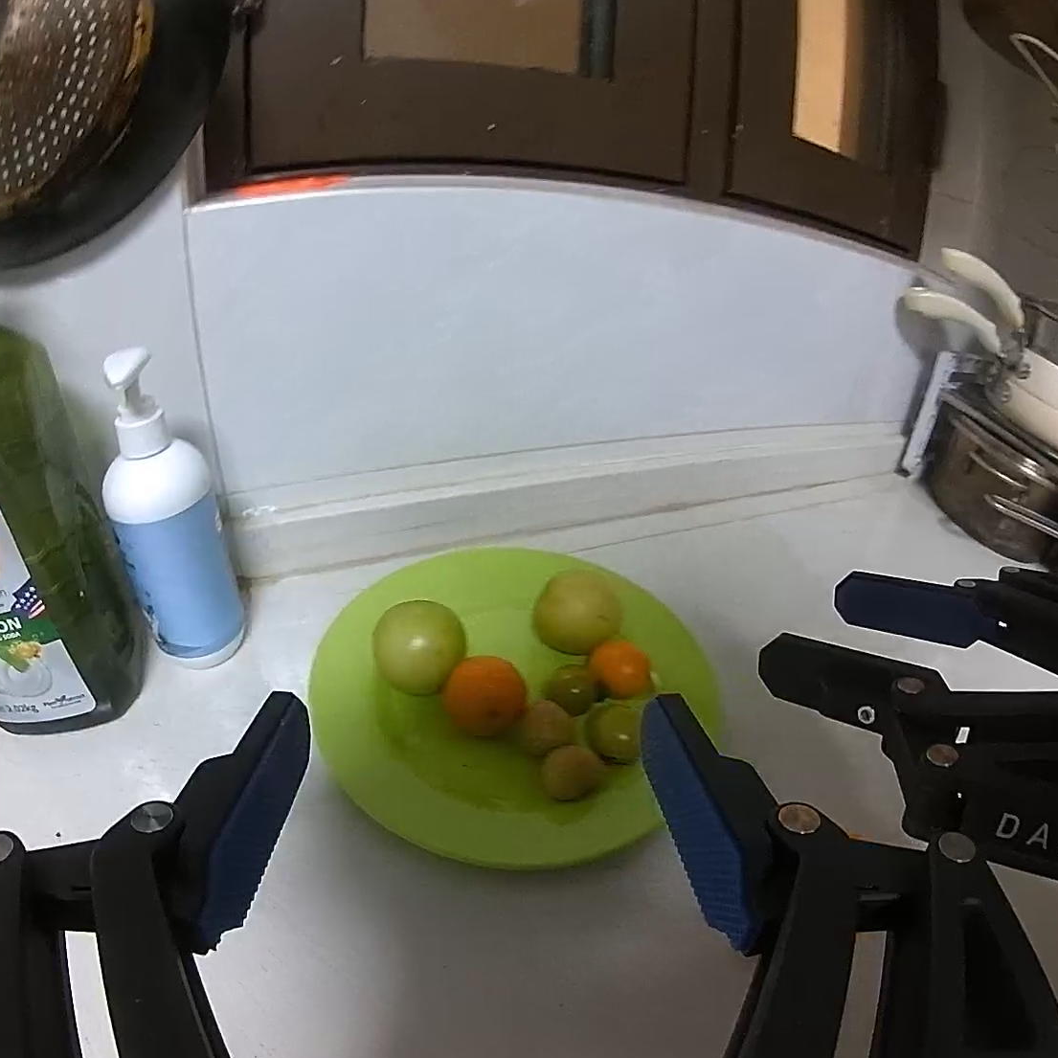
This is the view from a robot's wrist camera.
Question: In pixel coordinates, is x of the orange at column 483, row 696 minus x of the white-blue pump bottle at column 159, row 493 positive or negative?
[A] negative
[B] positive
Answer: [B] positive

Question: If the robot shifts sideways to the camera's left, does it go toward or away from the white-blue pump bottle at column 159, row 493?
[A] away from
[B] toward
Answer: [B] toward

